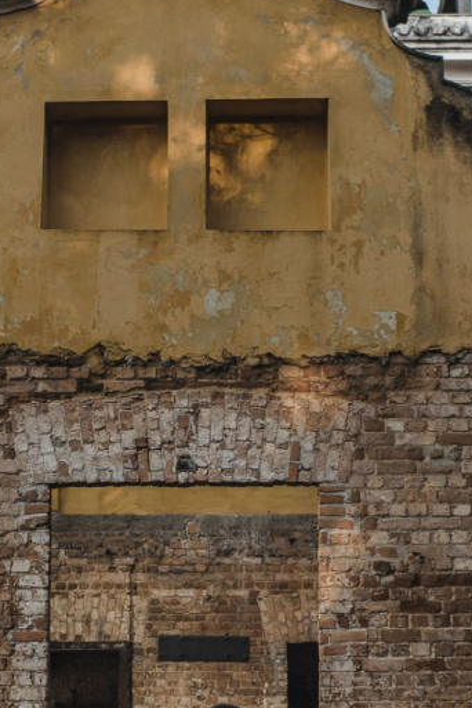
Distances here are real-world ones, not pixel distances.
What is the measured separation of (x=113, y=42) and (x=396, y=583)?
3.48 metres

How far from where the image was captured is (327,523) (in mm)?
6576

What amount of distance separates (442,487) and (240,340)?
53.2 inches

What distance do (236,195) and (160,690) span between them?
264 inches

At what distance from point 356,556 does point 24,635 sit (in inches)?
71.2

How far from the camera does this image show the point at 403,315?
6.86 metres

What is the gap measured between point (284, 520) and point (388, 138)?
6.22m

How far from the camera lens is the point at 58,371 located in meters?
6.77

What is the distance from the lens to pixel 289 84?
7191 millimetres

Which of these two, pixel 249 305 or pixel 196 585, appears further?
pixel 196 585

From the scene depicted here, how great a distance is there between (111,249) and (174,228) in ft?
1.22

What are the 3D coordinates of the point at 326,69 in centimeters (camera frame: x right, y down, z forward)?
(52, -163, 722)

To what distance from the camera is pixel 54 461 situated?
6638 mm

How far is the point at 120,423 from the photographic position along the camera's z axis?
6.68 metres

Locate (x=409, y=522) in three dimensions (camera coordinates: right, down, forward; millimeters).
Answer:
(924, 899, 6590)

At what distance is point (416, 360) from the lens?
22.3 feet

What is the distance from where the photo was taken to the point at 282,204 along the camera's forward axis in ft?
24.0

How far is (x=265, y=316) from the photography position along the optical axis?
6.84 m

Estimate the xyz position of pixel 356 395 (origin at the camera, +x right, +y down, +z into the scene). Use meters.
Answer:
(0.66, 0.23, 6.74)
